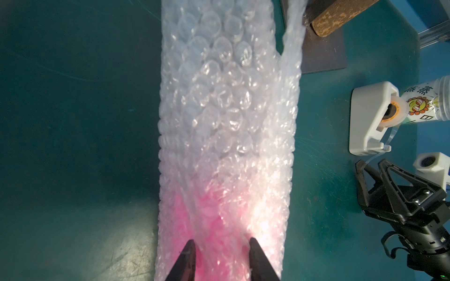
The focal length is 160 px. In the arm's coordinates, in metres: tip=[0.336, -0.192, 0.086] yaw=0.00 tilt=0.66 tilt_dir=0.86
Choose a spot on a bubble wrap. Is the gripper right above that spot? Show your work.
Bubble wrap: pixel (230, 90)
Going straight down, the gripper lands at: (223, 232)
Error right in the image ≈ -0.007 m, after correcting for the viewing angle (in raw pixels, the point is right of the landing spot)
Error up in the image ≈ 0.074 m
Image right, in the arm's axes = (cos(yaw), sin(yaw)) = (cos(0.00), sin(0.00)) = (1.000, 0.000)
Image up, in the arm's axes = (-sin(yaw), cos(yaw)) = (0.000, 1.000)
Move = error right × image right + error up × image up = -0.007 × (1.000, 0.000) + 0.074 × (0.000, 1.000) = (-0.007, 0.074) m
Goal = tip + move = (0.336, -0.192) + (-0.007, 0.074) = (0.329, -0.118) m
Distance to move = √((-0.007)² + 0.074²) = 0.074 m
Lined up (within 0.02 m)? 0.074 ≥ 0.02, so no
